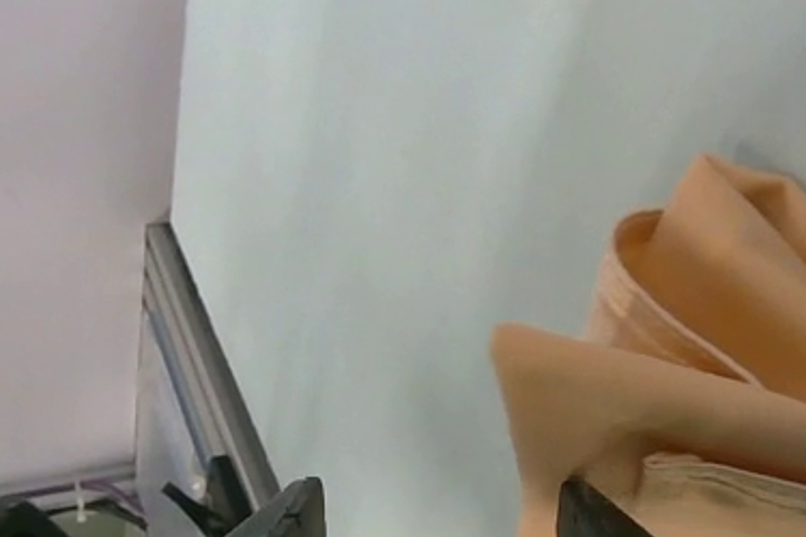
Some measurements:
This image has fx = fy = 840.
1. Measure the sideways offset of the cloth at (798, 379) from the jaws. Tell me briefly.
About 6 cm right.
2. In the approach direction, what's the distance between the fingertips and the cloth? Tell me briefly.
1 cm ahead.
